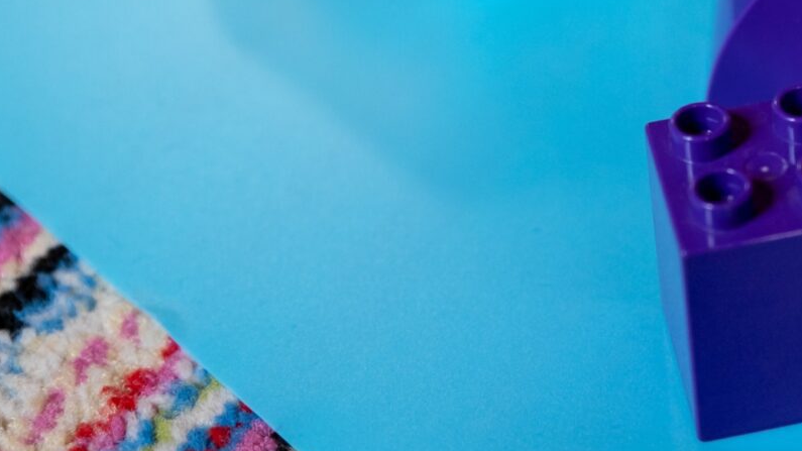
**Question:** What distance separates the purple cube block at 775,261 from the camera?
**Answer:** 44.5 centimetres

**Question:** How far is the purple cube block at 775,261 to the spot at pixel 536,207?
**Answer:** 6.9 centimetres

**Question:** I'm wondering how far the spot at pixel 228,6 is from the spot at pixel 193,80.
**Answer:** 2.1 centimetres

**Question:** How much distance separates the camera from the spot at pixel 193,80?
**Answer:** 53.4 centimetres

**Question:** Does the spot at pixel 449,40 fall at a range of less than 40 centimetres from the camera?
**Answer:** No

